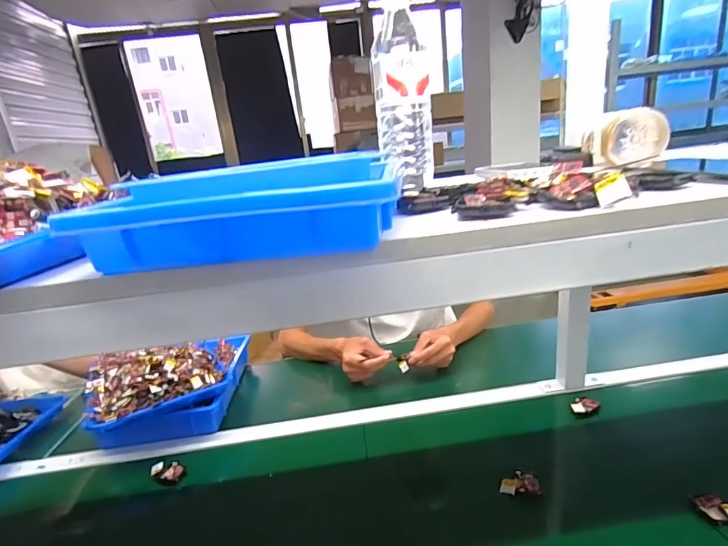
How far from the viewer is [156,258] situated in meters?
0.298

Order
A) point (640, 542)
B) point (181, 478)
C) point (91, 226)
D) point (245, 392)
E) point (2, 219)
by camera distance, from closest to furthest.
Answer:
1. point (91, 226)
2. point (2, 219)
3. point (640, 542)
4. point (181, 478)
5. point (245, 392)

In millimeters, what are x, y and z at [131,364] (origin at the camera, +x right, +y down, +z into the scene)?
(-451, 183, 857)

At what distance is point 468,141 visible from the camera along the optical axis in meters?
2.735

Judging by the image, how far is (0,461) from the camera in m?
0.766

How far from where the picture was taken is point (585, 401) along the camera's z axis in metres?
0.745

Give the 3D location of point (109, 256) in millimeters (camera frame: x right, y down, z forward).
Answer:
(-164, -9, 291)

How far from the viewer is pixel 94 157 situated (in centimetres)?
200.7

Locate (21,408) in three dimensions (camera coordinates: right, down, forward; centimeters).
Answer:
(-71.0, 28.6, 91.3)

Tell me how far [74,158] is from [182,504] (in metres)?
1.689

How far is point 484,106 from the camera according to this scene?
2.548 metres

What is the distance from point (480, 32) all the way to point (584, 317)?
2.146 metres

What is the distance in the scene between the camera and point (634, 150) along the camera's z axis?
1.769 feet

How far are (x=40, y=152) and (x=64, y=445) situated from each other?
59.41 inches

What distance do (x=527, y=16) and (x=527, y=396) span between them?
206.8cm

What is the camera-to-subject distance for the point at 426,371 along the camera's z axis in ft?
3.079

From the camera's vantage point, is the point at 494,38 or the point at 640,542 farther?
the point at 494,38

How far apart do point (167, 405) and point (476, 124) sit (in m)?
2.372

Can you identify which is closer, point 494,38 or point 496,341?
point 496,341

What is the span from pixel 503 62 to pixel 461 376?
6.373 ft

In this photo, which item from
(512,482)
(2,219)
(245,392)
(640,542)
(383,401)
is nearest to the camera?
(2,219)

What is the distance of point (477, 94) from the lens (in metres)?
2.573

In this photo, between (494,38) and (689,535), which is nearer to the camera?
(689,535)
